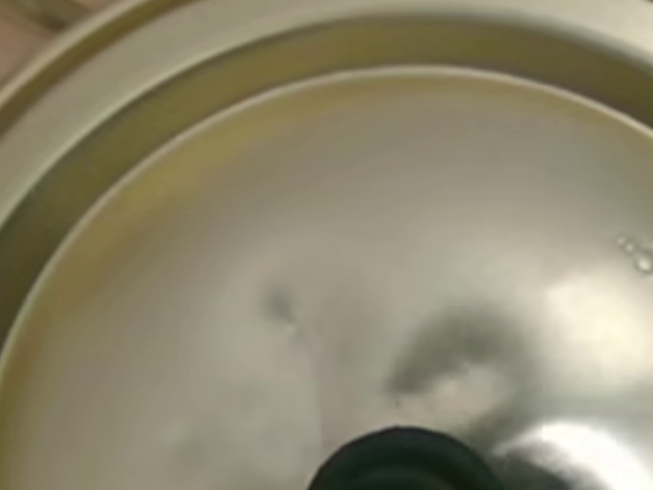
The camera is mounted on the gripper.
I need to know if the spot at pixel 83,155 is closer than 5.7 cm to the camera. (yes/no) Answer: no
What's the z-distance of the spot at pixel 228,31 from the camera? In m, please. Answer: 0.131 m
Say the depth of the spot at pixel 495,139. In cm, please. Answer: 12.8 cm
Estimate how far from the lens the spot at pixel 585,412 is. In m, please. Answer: 0.122 m
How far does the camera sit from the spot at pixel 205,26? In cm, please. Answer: 13.2 cm
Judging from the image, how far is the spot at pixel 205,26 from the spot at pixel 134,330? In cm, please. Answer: 4.4 cm
